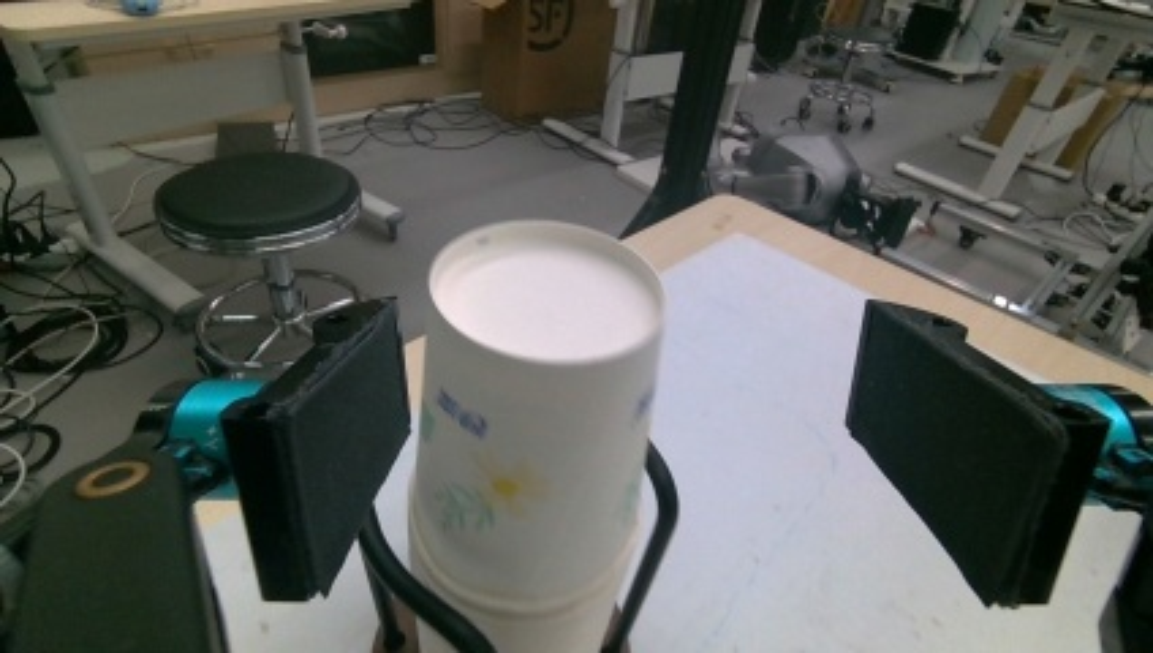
Q1. In this image, is the paper cup at (545, 319) narrower than 0.04 metres? Return a boolean.
A1. False

Q2. How long is the paper cup at (545, 319), as best you can tell? A rough figure will do.
A2. 0.10 metres.

